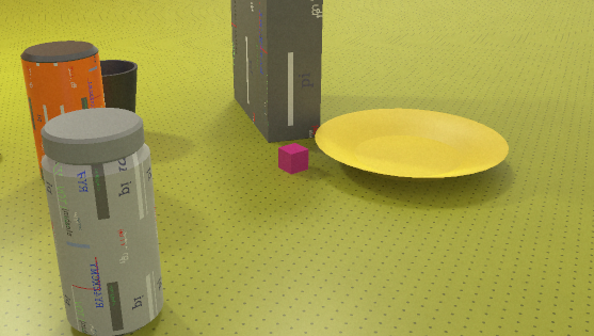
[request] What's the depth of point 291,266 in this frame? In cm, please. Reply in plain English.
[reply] About 45.0 cm.
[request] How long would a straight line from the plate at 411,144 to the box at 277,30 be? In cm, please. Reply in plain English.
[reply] About 17.9 cm.
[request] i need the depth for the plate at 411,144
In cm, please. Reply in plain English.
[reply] Around 65.4 cm.
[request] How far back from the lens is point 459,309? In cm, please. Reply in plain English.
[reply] About 40.7 cm.
